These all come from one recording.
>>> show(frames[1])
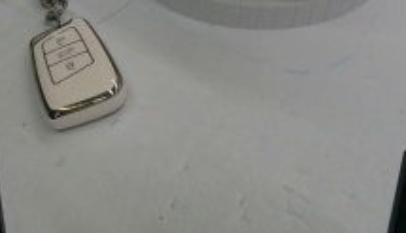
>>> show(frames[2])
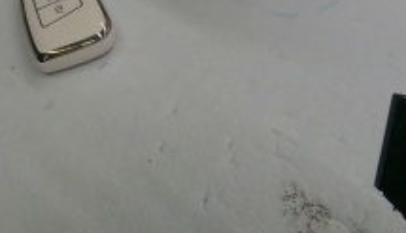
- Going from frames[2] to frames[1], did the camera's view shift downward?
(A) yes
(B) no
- B
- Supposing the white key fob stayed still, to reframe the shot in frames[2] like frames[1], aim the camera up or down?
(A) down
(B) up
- B
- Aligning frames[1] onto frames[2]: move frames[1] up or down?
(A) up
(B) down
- A
